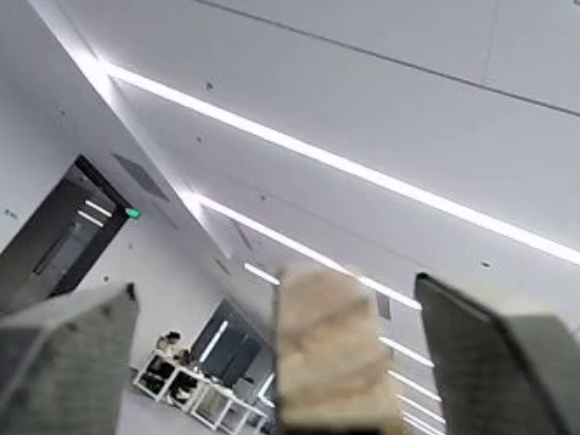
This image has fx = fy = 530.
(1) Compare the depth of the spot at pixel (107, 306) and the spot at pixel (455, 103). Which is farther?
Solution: As for the spot at pixel (107, 306) and the spot at pixel (455, 103), the farther away is the spot at pixel (455, 103).
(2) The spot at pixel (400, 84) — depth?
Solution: The depth at the spot at pixel (400, 84) is 9 feet.
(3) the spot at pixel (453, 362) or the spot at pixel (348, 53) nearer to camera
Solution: Of the two, the spot at pixel (453, 362) and the spot at pixel (348, 53), the one nearest the camera is the spot at pixel (453, 362).
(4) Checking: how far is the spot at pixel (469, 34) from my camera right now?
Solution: In this image, the depth of the spot at pixel (469, 34) is roughly 8 feet.
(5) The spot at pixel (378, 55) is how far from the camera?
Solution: Looking through the camera, the spot at pixel (378, 55) is about 9 feet away.
